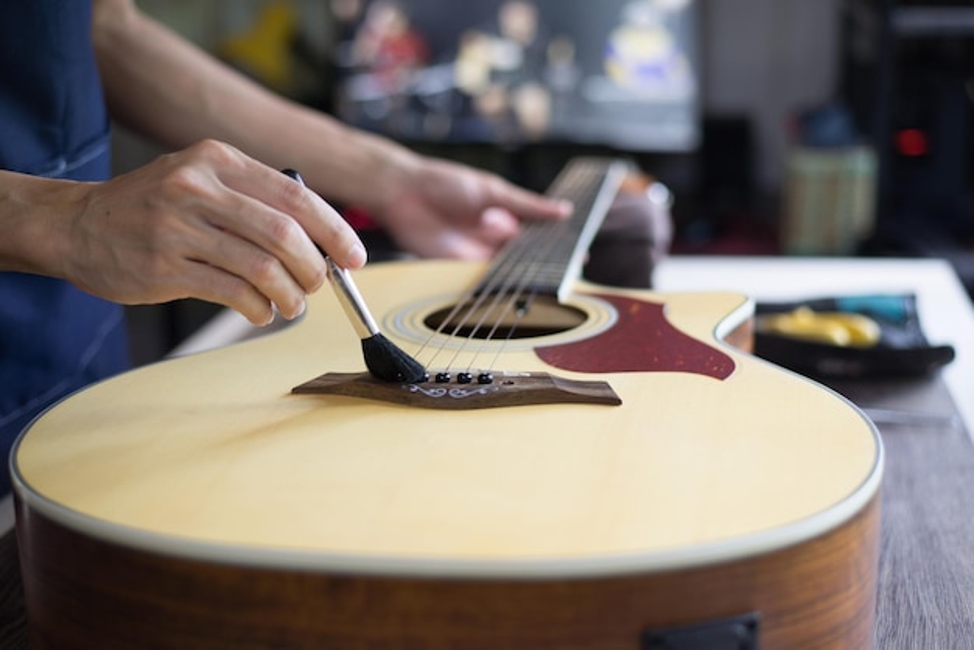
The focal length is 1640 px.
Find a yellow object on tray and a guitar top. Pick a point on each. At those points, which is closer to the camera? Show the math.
Yellow object on tray: at (823, 327), depth ≈ 114.0 cm
Guitar top: at (461, 467), depth ≈ 72.6 cm
Compare the depths: 72.6 < 114.0
Answer: guitar top
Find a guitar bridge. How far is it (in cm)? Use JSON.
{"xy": [465, 394], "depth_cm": 80.6}
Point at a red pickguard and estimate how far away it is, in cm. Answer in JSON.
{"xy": [638, 345], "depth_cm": 91.1}
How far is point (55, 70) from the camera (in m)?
1.01
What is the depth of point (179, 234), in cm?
78.7
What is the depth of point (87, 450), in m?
0.76
